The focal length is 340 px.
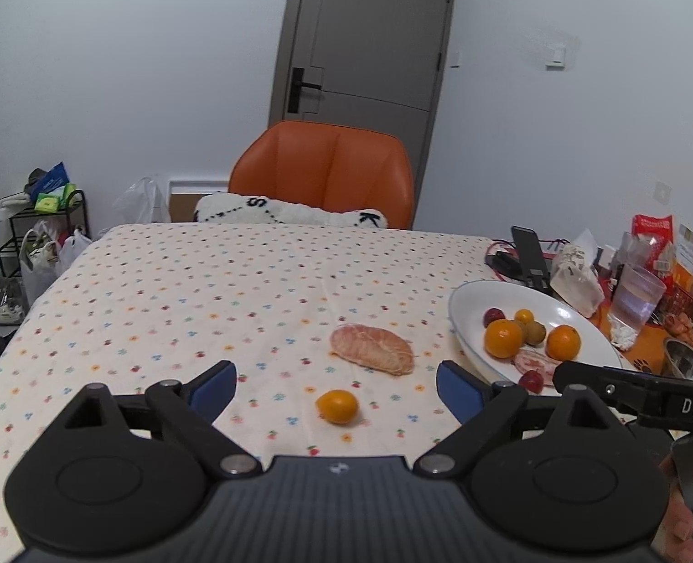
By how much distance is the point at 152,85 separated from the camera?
1.242 metres

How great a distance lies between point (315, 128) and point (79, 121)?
1384mm

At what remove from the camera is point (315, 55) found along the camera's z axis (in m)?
1.384

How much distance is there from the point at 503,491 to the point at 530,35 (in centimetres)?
150.8

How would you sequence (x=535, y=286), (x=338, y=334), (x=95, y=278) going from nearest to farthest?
(x=338, y=334) < (x=95, y=278) < (x=535, y=286)

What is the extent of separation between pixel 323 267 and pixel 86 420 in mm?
364

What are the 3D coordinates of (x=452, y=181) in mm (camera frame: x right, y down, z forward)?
(525, -495, 1569)

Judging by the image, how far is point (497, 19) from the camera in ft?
3.518

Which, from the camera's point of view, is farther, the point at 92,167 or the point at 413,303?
the point at 92,167

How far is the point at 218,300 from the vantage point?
326 mm

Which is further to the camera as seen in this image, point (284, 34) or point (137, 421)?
point (284, 34)

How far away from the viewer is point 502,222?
4.086 feet

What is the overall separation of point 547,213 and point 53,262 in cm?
200.2

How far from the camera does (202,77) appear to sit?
1.307 m

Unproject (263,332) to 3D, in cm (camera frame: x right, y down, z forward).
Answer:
(-7.4, 4.5, 29.4)

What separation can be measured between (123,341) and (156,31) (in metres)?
1.688

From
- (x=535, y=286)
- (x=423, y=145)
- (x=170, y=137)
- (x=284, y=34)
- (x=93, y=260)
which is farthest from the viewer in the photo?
(x=423, y=145)

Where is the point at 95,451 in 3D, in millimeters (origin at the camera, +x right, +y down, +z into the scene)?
(-54, 36, 51)

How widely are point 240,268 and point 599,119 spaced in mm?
1090

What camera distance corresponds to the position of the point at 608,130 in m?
0.716

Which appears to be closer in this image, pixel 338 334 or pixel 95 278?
pixel 338 334

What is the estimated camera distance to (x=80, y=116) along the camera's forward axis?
1.171 m

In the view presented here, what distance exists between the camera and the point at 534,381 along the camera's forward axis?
0.815 feet
